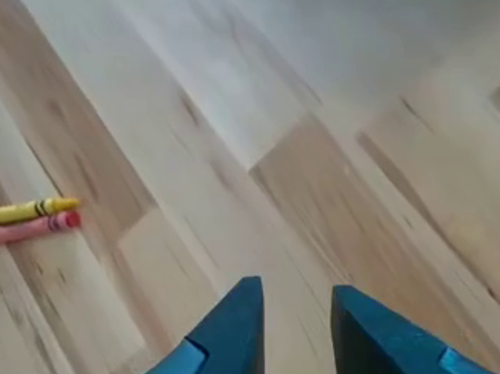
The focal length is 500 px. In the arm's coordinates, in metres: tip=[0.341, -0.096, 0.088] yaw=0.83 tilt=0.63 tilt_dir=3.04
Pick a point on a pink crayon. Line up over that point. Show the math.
Pink crayon: pixel (2, 234)
Spot straight below the gripper: (387, 294)
Offset right in the image ≈ -0.201 m
Offset up in the image ≈ 0.030 m
Image right, in the arm's axes = (cos(yaw), sin(yaw)) = (cos(0.83), sin(0.83)) = (0.675, 0.738)
Image up, in the arm's axes = (-sin(yaw), cos(yaw)) = (-0.738, 0.675)
Move = offset right * image right + offset up * image up = -0.201 * (0.675, 0.738) + 0.030 * (-0.738, 0.675) = (-0.158, -0.128) m
Target = tip + move = (0.341, -0.096) + (-0.158, -0.128) = (0.183, -0.224) m
Length of the move = sqrt((-0.158)^2 + (-0.128)^2) = 0.203 m
Lined up before moving (within 0.02 m)? 0.203 >= 0.02, so no
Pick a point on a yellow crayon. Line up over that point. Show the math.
Yellow crayon: pixel (33, 209)
Spot straight below the gripper: (387, 294)
Offset right in the image ≈ -0.177 m
Offset up in the image ≈ 0.042 m
Image right, in the arm's axes = (cos(yaw), sin(yaw)) = (cos(0.83), sin(0.83)) = (0.675, 0.738)
Image up, in the arm's axes = (-sin(yaw), cos(yaw)) = (-0.738, 0.675)
Move = offset right * image right + offset up * image up = -0.177 * (0.675, 0.738) + 0.042 * (-0.738, 0.675) = (-0.150, -0.102) m
Target = tip + move = (0.341, -0.096) + (-0.150, -0.102) = (0.191, -0.198) m
Length of the move = sqrt((-0.150)^2 + (-0.102)^2) = 0.181 m
Lined up before moving (within 0.02 m)? 0.181 >= 0.02, so no
